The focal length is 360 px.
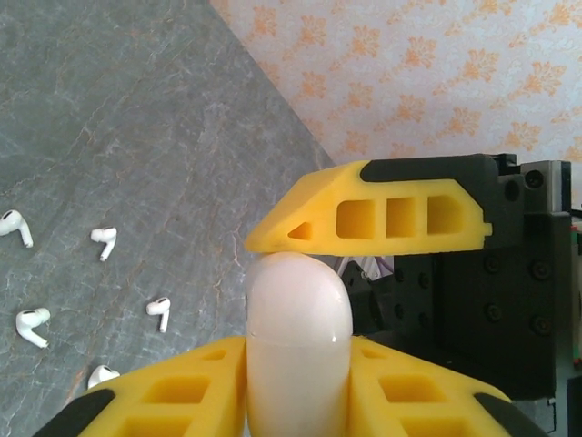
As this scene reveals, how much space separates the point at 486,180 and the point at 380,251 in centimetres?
3.5

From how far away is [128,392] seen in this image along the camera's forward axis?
6.1 cm

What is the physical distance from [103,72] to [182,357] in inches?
17.29

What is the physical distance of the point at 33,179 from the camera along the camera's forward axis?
32.2cm

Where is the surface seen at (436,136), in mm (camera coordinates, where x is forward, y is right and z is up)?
(649, 274, 152)

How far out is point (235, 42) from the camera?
616mm

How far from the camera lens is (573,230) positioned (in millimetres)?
105

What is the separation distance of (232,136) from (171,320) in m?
0.280

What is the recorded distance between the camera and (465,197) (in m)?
0.097

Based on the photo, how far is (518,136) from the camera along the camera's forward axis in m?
0.599

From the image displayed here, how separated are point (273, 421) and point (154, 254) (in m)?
0.339

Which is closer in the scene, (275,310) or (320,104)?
(275,310)

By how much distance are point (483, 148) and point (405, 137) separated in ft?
0.447

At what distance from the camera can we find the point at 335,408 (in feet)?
0.218

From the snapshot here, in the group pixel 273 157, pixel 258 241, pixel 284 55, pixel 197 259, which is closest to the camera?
pixel 258 241

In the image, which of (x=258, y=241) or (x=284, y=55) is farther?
(x=284, y=55)

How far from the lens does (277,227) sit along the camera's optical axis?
0.312 feet

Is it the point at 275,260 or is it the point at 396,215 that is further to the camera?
the point at 396,215

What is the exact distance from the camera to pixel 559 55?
518mm

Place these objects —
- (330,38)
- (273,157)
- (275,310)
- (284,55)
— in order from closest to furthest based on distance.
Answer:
1. (275,310)
2. (273,157)
3. (330,38)
4. (284,55)

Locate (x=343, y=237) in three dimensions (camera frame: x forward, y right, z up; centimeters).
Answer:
(10.5, 1.7, -0.5)

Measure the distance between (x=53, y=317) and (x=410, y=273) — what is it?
11.46 inches

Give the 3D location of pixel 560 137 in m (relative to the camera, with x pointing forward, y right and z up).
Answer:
(0.577, 0.447, 0.133)
